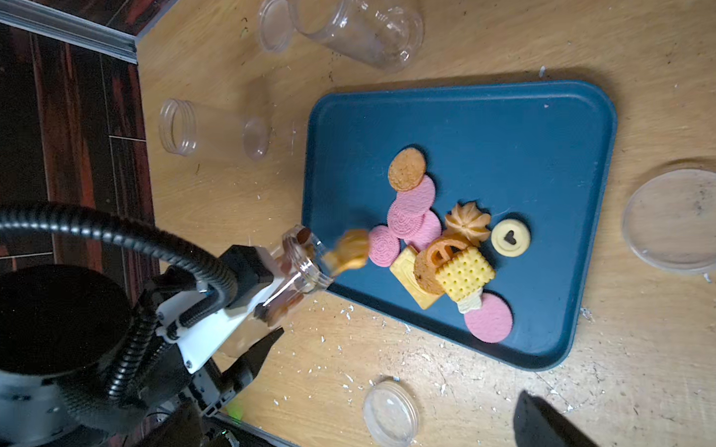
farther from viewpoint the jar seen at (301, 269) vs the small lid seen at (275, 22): The small lid.
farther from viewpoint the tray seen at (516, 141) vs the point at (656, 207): The tray seen at (516, 141).
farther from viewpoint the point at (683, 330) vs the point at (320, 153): The point at (320, 153).
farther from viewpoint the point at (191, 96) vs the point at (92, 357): The point at (191, 96).
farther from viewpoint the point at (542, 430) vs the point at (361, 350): The point at (361, 350).
